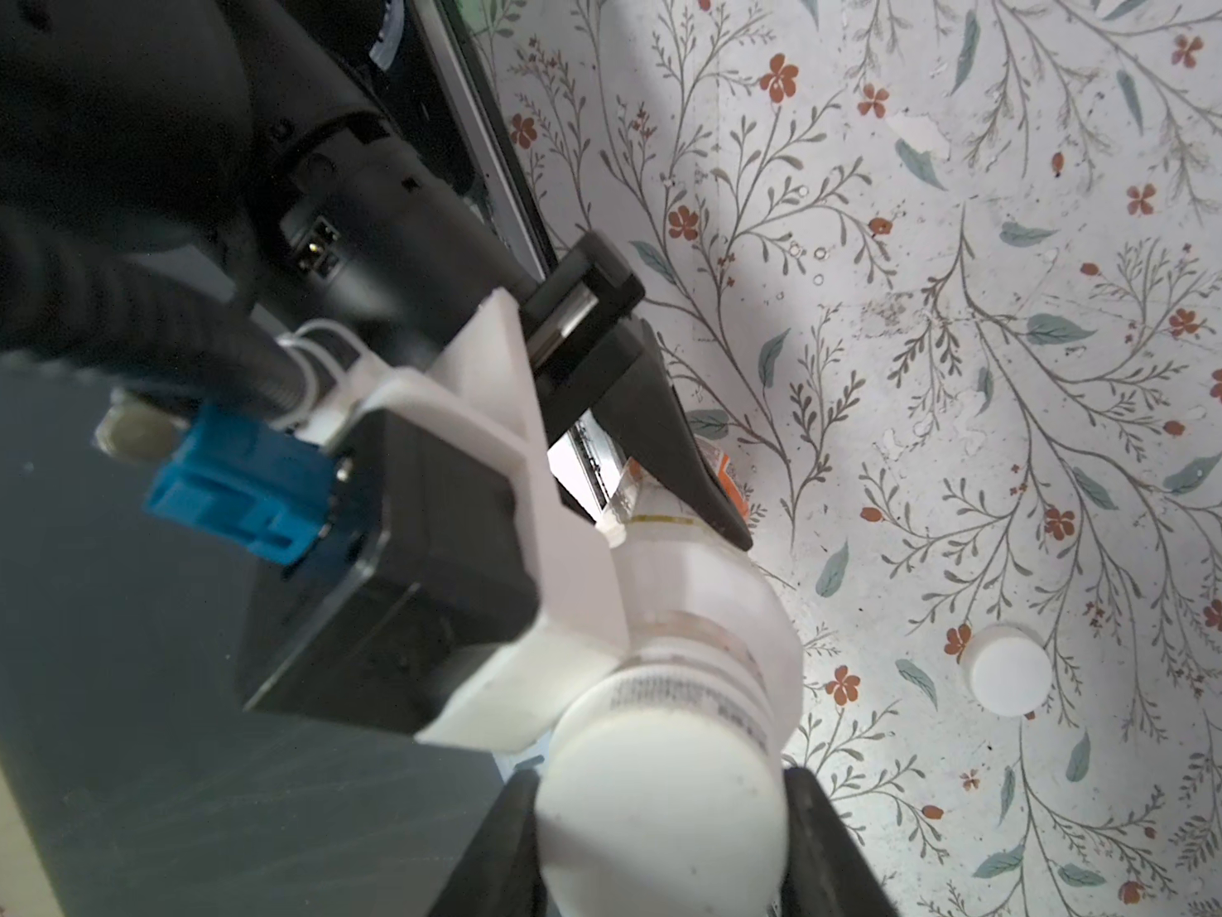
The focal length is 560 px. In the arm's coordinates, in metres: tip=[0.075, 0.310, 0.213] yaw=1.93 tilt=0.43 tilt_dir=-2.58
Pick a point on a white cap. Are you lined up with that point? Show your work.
White cap: at (1007, 671)
Going straight down, the gripper lands at: (665, 804)
Error right in the image ≈ 0.154 m
Error up in the image ≈ -0.041 m (measured parallel to the ground, though from here the point appears above the landing spot)
Image right, in the arm's axes = (cos(yaw), sin(yaw)) = (cos(1.93), sin(1.93)) = (-0.352, 0.936)
Image up, in the arm's axes = (-sin(yaw), cos(yaw)) = (-0.936, -0.352)
Move = error right × image right + error up × image up = 0.154 × (-0.352, 0.936) + (-0.041) × (-0.936, -0.352) = (-0.016, 0.159) m
Target = tip + move = (0.075, 0.310) + (-0.016, 0.159) = (0.059, 0.469) m
Length of the move = √((-0.016)² + 0.159²) = 0.160 m
Lined up (within 0.02 m)? 0.160 ≥ 0.02, so no
